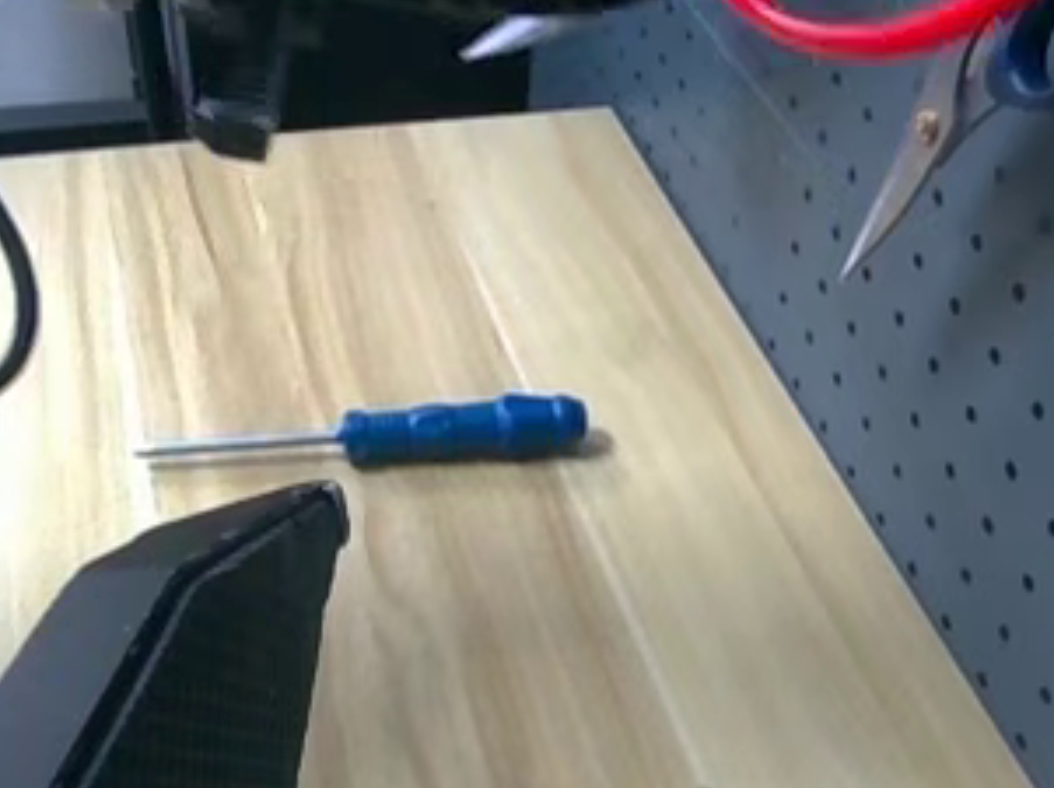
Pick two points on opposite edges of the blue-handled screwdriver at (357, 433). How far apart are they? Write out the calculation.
Actual span ~ 14.9 cm
Edges: (158, 443), (585, 422)
Span in the image = sqrt((585 - 158)**2 + (443 - 422)**2) = 428 px
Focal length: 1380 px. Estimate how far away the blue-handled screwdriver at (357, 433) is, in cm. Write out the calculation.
Distance = focal length * actual span / span in the image = 1380 * 14.9 / 428 = 48.0 cm
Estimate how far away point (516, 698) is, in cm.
42.1
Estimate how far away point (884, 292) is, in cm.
46.1
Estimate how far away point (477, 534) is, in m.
0.47
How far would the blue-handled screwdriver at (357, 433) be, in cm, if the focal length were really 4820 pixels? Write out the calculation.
Distance = focal length * actual span / span in the image = 4820 * 14.9 / 428 = 167.8 cm
